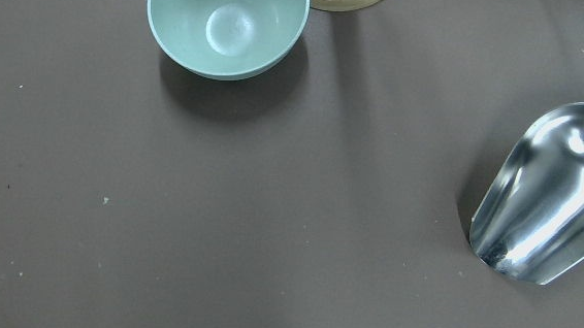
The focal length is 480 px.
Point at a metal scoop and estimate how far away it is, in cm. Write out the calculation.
Location: (527, 222)
Opposite edges: (526, 131), (526, 280)
Size in the image = 280 - 131 = 149 px
Actual size ≈ 11.1 cm
Distance from the camera = focal length · actual size / size in the image = 480 · 11.1 / 149 = 35.8 cm
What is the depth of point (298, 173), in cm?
40.4
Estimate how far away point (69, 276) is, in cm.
39.2
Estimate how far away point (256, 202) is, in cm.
39.9
